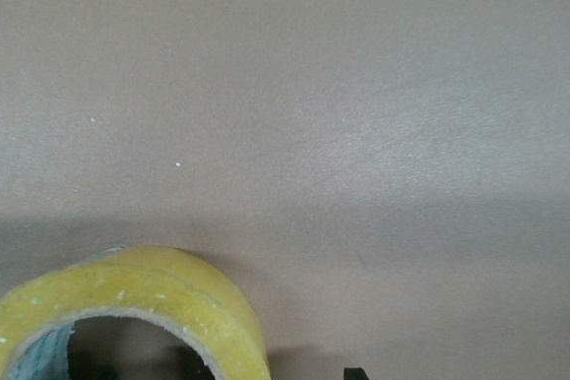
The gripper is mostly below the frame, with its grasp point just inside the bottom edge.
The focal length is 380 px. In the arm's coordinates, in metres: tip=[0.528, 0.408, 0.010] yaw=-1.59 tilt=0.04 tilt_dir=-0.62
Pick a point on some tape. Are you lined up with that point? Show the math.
Tape: at (177, 296)
Where the gripper would land: (232, 376)
Error right in the picture ~ -0.015 m
Error up in the picture ~ 0.044 m
Picture right, in the arm's axes = (cos(yaw), sin(yaw)) = (cos(-1.59), sin(-1.59)) = (-0.019, -1.000)
Picture up, in the arm's axes = (-sin(yaw), cos(yaw)) = (1.000, -0.019)
Move = error right * picture right + error up * picture up = -0.015 * (-0.019, -1.000) + 0.044 * (1.000, -0.019) = (0.044, 0.014) m
New position = tip + move = (0.528, 0.408) + (0.044, 0.014) = (0.572, 0.422) m
Length of the move = sqrt(0.044**2 + 0.014**2) = 0.046 m
Lined up (within 0.02 m)? 0.046 >= 0.02, so no
